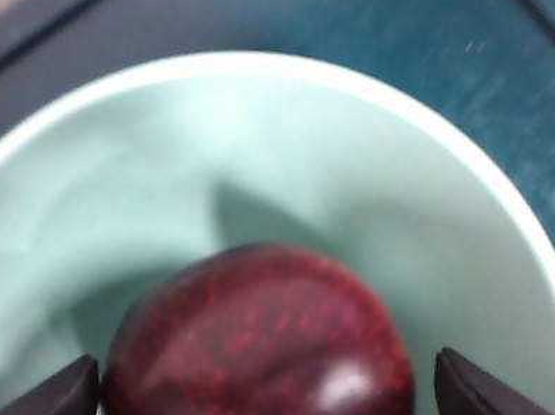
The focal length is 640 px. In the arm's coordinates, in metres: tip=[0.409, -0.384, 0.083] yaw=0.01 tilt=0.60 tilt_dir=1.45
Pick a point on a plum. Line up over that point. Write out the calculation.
Plum: at (259, 392)
Where the gripper would land: (274, 370)
Offset right in the picture ≈ -0.004 m
Offset up in the picture ≈ -0.004 m
Picture right, in the arm's axes = (cos(yaw), sin(yaw)) = (cos(0.01), sin(0.01)) = (1.000, 0.010)
Picture up, in the arm's axes = (-sin(yaw), cos(yaw)) = (-0.010, 1.000)
Move = offset right · picture right + offset up · picture up = -0.004 · (1.000, 0.010) + (-0.004) · (-0.010, 1.000) = (-0.004, -0.004) m
New position = tip + move = (0.409, -0.384) + (-0.004, -0.004) = (0.405, -0.388) m
Length of the move = √((-0.004)² + (-0.004)²) = 0.006 m
Lined up to begin with (within 0.02 m)? 0.006 < 0.02, so yes
